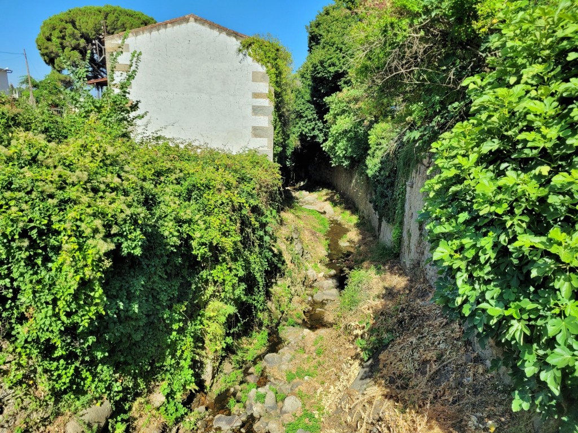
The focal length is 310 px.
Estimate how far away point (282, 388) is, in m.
6.059
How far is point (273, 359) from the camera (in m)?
6.668
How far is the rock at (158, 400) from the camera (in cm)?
484.4
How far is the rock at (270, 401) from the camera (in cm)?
572.7
